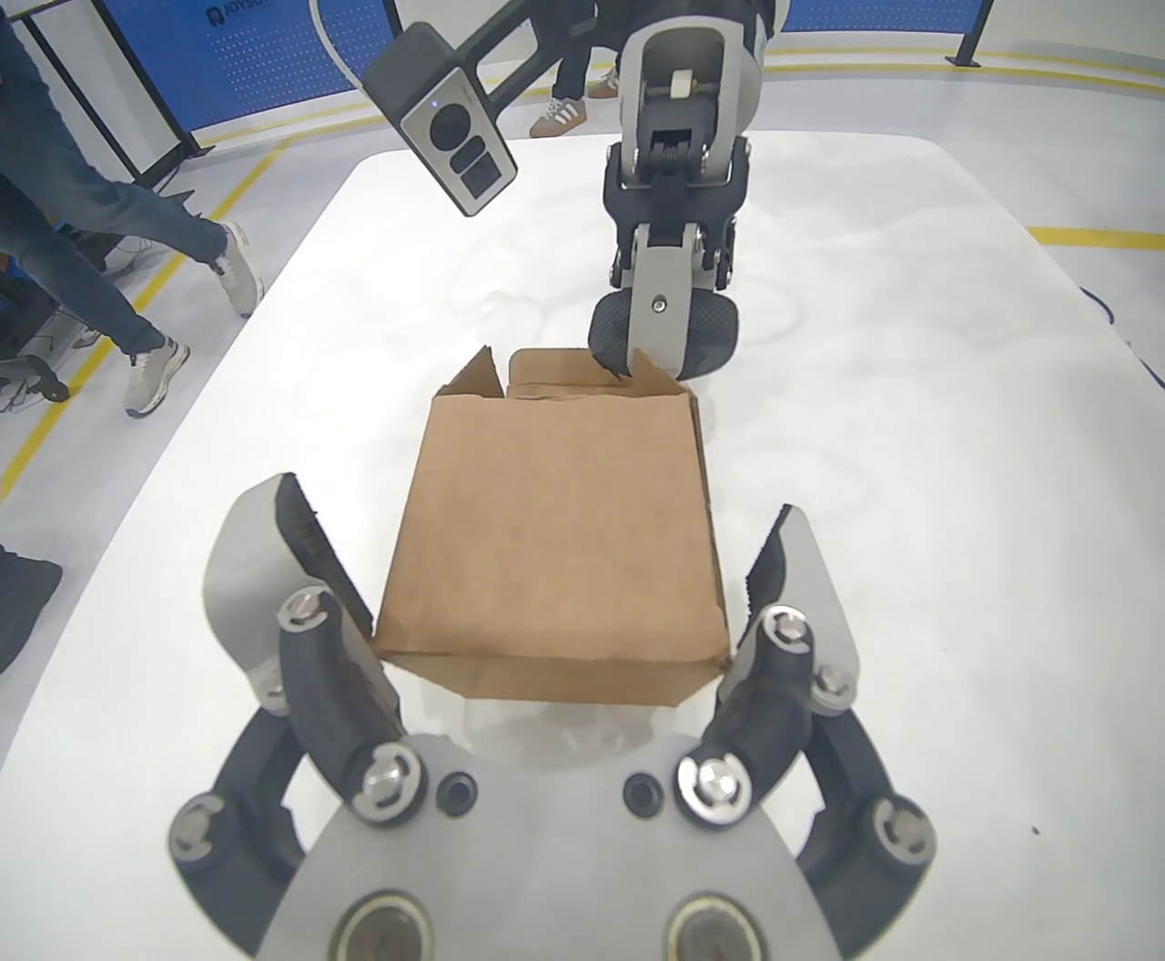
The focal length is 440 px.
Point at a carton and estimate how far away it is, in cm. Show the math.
Location: (555, 510)
Endpoints: (403, 518), (712, 531)
Span in the image = √((712 - 403)² + (531 - 518)²) = 309 px
Real span ≈ 7.9 cm
Depth = focal length × real span / span in the image = 440 × 7.9 / 309 = 11.2 cm
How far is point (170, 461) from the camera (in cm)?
24.5
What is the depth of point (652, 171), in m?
0.14
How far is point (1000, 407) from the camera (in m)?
0.22
